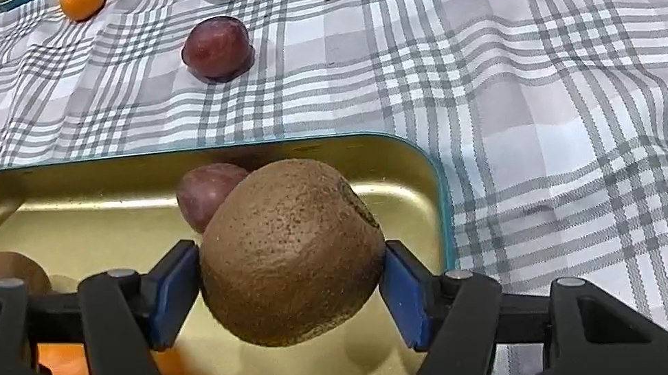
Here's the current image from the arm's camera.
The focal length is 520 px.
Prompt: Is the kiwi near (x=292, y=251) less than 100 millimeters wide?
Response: yes

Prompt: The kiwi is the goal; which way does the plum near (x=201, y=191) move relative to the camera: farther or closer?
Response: closer

